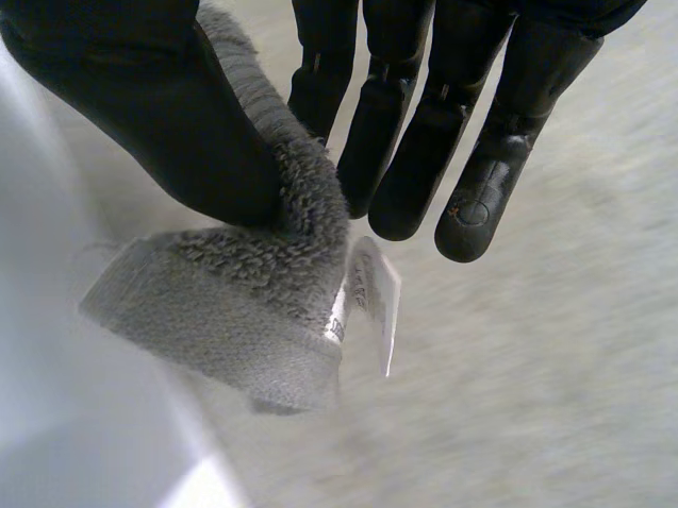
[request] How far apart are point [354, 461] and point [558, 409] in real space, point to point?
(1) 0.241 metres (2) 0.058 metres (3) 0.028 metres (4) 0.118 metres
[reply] (1)
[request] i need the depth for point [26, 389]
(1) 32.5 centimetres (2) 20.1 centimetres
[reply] (1)
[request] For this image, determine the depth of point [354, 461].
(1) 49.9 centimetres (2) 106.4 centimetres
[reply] (1)
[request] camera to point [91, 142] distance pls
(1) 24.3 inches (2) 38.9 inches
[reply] (1)
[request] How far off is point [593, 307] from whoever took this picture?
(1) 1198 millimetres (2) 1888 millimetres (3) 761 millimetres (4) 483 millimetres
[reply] (4)
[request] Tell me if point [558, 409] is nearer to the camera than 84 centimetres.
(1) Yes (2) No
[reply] (1)
